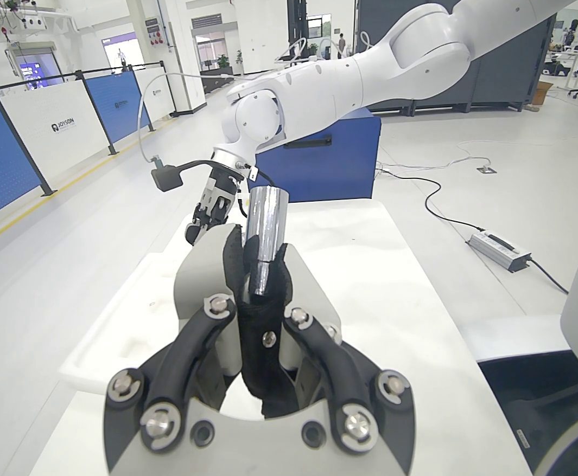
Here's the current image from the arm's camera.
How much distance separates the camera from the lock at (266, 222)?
about 0.4 ft

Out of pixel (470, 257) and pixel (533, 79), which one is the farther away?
pixel (533, 79)

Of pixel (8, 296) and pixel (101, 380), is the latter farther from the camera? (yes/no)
no

